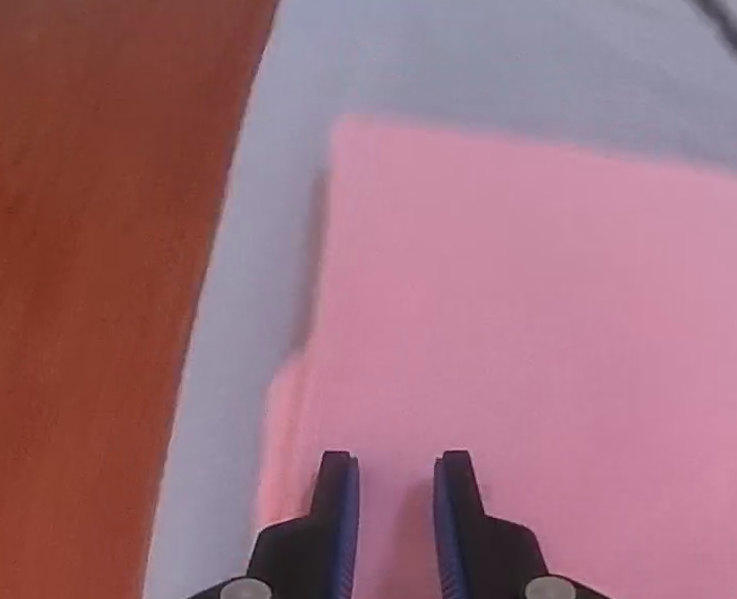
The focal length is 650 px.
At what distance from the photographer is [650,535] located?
14.1cm

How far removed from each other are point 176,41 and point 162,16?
0.147 m

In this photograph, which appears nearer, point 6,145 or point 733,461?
point 733,461

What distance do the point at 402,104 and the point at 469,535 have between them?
0.669 ft

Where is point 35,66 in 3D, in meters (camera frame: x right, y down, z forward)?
(-0.735, -0.508, 1.222)

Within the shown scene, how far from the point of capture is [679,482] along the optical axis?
15.0 centimetres

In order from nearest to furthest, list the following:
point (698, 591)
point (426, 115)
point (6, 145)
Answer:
point (698, 591) → point (426, 115) → point (6, 145)

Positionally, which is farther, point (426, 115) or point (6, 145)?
point (6, 145)

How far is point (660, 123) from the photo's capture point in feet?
0.903

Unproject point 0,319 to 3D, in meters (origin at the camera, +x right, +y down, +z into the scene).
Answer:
(-0.525, 0.027, 0.818)

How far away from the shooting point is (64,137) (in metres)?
1.072

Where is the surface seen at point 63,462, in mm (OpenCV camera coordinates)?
(-367, 193, 699)

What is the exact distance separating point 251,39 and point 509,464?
1340 millimetres

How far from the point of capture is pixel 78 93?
3.811 ft

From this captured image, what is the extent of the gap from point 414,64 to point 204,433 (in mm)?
197

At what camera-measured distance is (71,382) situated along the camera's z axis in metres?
0.769

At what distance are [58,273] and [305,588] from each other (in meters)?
0.918

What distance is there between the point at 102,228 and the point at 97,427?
343mm

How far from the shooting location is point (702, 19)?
37.7cm

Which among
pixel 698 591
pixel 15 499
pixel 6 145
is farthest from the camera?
pixel 6 145

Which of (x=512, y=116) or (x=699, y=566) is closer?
(x=699, y=566)

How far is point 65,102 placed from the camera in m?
1.138

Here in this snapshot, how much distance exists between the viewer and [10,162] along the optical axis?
1021 mm
